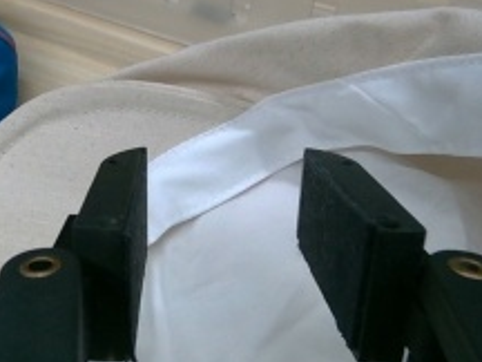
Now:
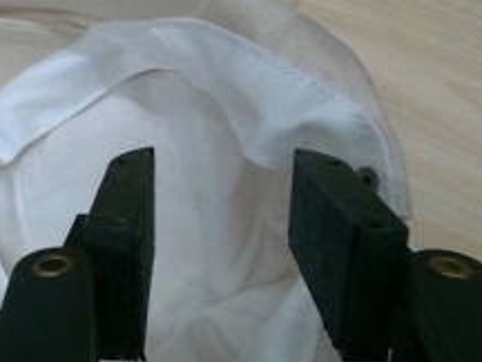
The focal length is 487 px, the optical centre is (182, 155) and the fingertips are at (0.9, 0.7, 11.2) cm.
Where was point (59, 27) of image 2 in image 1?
[225, 99]
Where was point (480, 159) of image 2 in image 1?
out of view
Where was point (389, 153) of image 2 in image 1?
out of view
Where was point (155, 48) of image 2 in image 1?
[345, 112]
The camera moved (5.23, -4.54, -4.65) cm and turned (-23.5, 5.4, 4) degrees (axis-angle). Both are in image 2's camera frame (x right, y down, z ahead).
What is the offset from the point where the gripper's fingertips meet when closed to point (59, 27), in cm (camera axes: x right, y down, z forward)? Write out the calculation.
In image 1: (225, 99)
Lens distortion: small
Corrected for the turn = (225, 99) rotated by (23.5, -5.4, -4) degrees = (169, -128)
Shift in y = -128 - 27 = -155 px
Pixels from centre = -128 - 155 = -283 px
Depth = (focal length · move down - pixels from centre · move ahead) / shift = (487 · (-4.54) - (-283) · (-4.65)) / (-155) = (-2210.98 - 1315.95) / (-155) = -3526.93 / (-155) = 22.8 cm
Right of the camera = (x - centre x) · depth / focal length = (59 - 182) · 22.8 / 487 = -5.8 cm
Down from the camera = (y - centre y) · depth / focal length = (27 - 155) · 22.8 / 487 = -6.0 cm
From the fingertips = (right, down, depth) - fingertips = (-5.8, -6.0, 22.8) - (0.9, 0.7, 11.2) = (-6.7, -6.7, 11.6) cm
Between the fingers? no
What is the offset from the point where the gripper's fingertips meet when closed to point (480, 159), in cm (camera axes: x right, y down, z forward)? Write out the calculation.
In image 1: out of view, so can't triangulate
Estimated depth ≈ 23.0 cm
Right of the camera = (x - centre x) · depth / focal length = (480 - 182) · 23.0 / 487 = 14.1 cm
Down from the camera = (y - centre y) · depth / focal length = (159 - 155) · 23.0 / 487 = 0.2 cm
From the fingertips = (right, down, depth) - fingertips = (14.1, 0.2, 23.0) - (0.9, 0.7, 11.2) = (13.2, -0.5, 11.8) cm
Between the fingers? no
